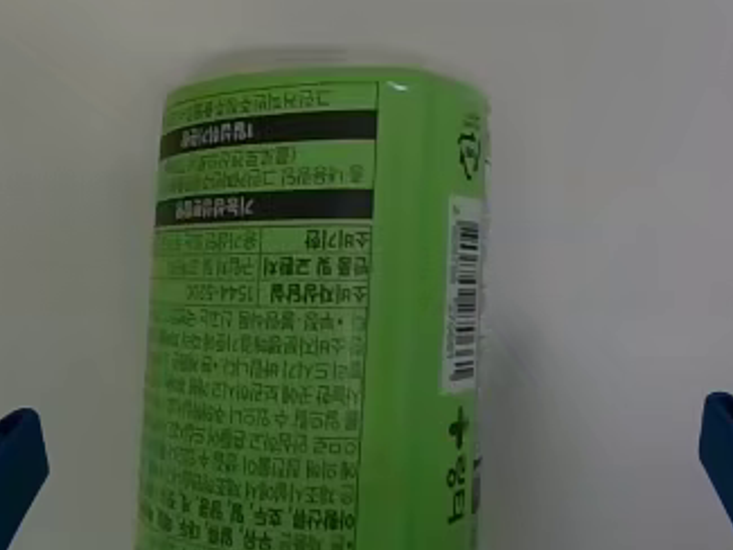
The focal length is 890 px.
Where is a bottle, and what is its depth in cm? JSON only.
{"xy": [307, 510], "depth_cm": 13.9}
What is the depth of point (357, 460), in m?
0.141
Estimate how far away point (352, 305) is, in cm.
14.3
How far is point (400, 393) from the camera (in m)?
0.144
